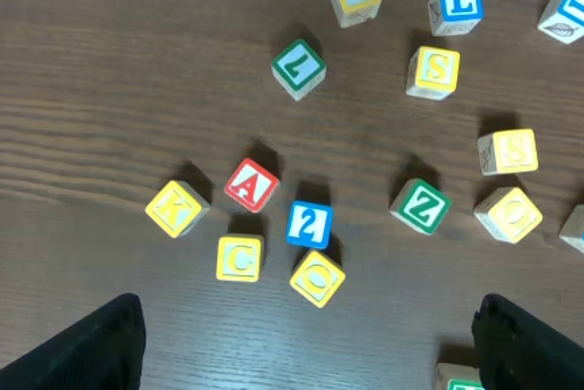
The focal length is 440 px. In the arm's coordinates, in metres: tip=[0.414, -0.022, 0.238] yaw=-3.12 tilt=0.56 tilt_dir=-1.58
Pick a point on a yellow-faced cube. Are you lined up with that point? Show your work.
Yellow-faced cube: pixel (318, 274)
Going straight down, the gripper lands at: (297, 245)
Error right in the image: about 0.015 m
Error up in the image: about -0.020 m
Image right, in the arm's axes = (cos(yaw), sin(yaw)) = (cos(-3.12), sin(-3.12)) = (-1.000, -0.022)
Image up, in the arm's axes = (-sin(yaw), cos(yaw)) = (0.022, -1.000)
Move = error right * image right + error up * image up = 0.015 * (-1.000, -0.022) + (-0.020) * (0.022, -1.000) = (-0.015, 0.020) m
Goal = tip + move = (0.414, -0.022) + (-0.015, 0.020) = (0.399, -0.002) m
Length of the move = sqrt((-0.015)^2 + 0.020^2) = 0.025 m
Lined up (within 0.02 m)? 0.025 >= 0.02, so no
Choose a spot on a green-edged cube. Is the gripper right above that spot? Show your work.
Green-edged cube: pixel (297, 64)
Going straight down, the gripper lands at: (297, 245)
Error right in the image: about -0.001 m
Error up in the image: about 0.130 m
Image right, in the arm's axes = (cos(yaw), sin(yaw)) = (cos(-3.12), sin(-3.12)) = (-1.000, -0.022)
Image up, in the arm's axes = (-sin(yaw), cos(yaw)) = (0.022, -1.000)
Move = error right * image right + error up * image up = -0.001 * (-1.000, -0.022) + 0.130 * (0.022, -1.000) = (0.004, -0.130) m
Goal = tip + move = (0.414, -0.022) + (0.004, -0.130) = (0.418, -0.152) m
Length of the move = sqrt(0.004^2 + (-0.130)^2) = 0.130 m
Lined up (within 0.02 m)? 0.130 >= 0.02, so no
